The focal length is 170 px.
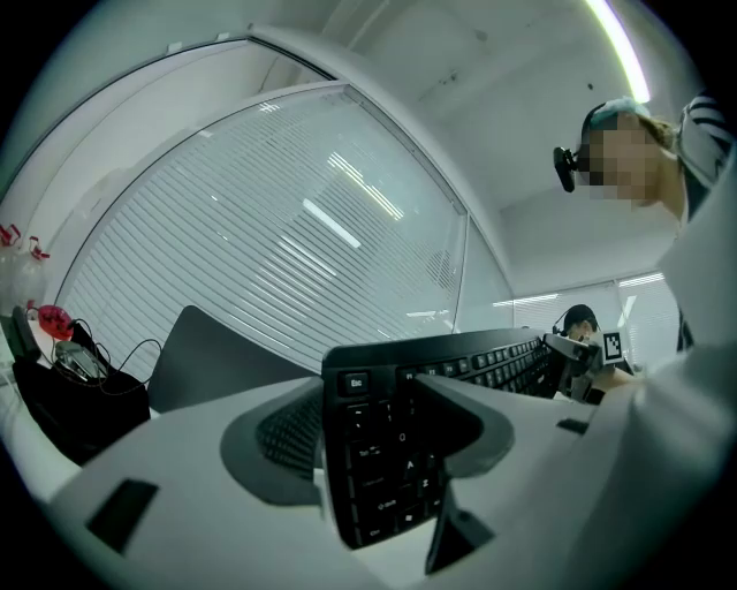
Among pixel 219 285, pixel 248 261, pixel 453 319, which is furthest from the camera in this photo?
pixel 453 319

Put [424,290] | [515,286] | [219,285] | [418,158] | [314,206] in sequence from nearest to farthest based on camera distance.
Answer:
[219,285] < [314,206] < [424,290] < [418,158] < [515,286]

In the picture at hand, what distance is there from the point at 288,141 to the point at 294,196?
0.821 feet

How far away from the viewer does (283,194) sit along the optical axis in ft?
1.43

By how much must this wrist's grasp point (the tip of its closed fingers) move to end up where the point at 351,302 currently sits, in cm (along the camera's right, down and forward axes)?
(-6.7, -2.7, 40.6)

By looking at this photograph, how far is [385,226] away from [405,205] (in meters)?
0.22

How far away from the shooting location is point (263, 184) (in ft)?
1.31

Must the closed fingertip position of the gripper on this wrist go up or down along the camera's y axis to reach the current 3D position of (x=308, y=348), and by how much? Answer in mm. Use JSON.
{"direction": "down", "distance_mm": 87}

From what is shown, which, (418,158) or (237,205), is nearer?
(237,205)

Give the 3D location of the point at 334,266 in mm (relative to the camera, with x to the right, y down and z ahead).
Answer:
(-109, -79, 502)

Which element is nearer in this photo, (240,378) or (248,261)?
(240,378)

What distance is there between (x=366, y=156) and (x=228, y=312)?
2.709ft

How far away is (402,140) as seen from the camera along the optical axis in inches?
36.37

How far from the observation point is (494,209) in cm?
191.9

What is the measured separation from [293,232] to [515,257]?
257.0 centimetres

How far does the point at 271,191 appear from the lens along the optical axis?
412 mm

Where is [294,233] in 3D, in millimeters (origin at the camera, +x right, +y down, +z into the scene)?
(-213, -166, 442)

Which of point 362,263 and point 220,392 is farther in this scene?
point 362,263

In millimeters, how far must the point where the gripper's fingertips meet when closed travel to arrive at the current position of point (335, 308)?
388

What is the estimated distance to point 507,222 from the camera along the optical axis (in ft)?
7.04

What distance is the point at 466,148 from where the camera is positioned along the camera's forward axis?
5.353 ft

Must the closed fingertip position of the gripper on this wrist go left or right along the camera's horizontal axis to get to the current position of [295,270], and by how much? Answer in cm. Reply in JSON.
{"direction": "left", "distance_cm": 20.8}

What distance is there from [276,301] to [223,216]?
10.10 inches

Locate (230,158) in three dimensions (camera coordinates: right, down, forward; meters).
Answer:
(-0.403, -0.388, 0.339)

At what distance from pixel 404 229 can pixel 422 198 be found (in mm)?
329

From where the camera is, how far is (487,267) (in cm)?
127.4

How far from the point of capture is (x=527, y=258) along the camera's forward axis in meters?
1.76
